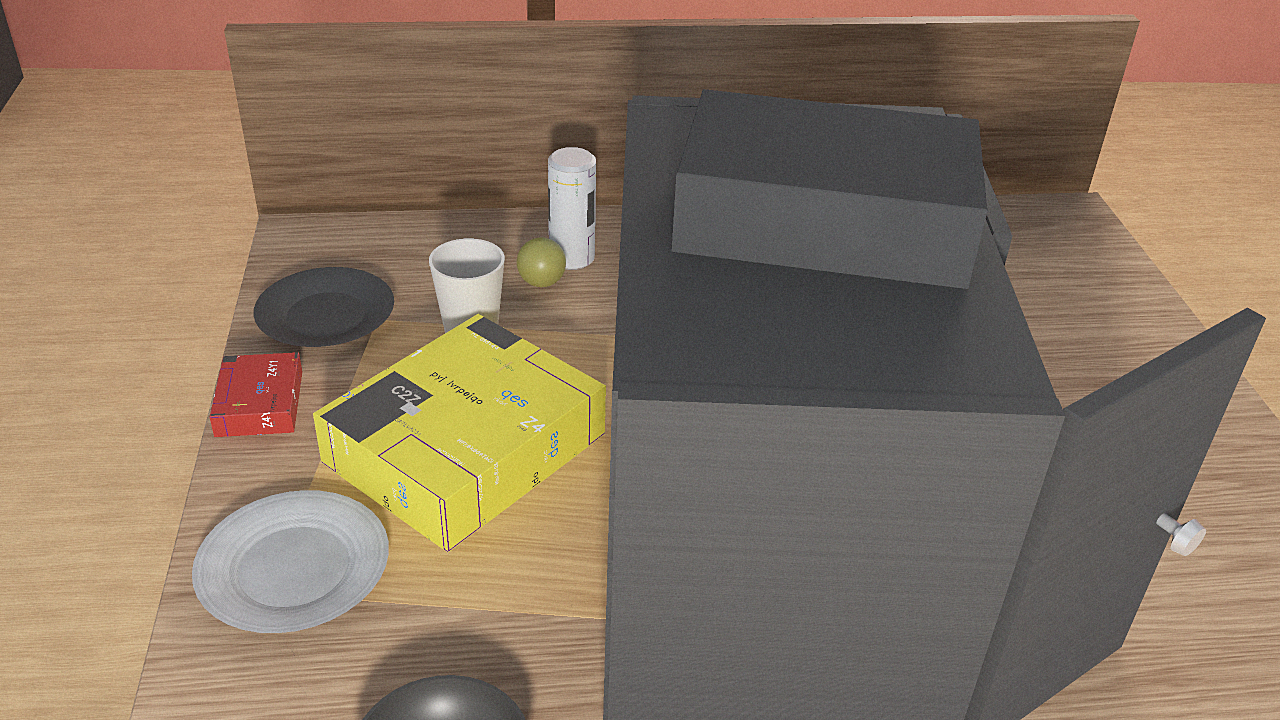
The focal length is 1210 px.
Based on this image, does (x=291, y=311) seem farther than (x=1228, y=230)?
No

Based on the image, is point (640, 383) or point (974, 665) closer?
point (640, 383)

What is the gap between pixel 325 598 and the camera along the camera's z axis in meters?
0.989

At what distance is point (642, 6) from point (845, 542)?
295.2cm

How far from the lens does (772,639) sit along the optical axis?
0.819 m

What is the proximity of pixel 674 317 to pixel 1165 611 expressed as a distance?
1.812ft

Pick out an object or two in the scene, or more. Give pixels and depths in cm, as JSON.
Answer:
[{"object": "plate", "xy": [323, 306], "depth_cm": 131.2}, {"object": "can", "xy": [572, 204], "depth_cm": 133.4}]

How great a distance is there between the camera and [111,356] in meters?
2.480

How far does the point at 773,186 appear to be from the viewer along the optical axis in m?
0.770

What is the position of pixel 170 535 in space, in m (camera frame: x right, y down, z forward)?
(-0.815, 0.305, 2.098)

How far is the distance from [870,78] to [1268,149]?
2415 mm

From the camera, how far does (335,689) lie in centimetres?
92.9

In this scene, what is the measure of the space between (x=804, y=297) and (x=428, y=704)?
1.359 ft

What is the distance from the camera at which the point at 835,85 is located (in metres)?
1.488

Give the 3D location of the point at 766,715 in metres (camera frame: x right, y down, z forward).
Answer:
(0.091, 0.256, 0.872)

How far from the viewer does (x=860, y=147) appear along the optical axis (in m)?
0.812

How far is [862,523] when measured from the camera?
2.458 ft

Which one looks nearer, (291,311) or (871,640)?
(871,640)
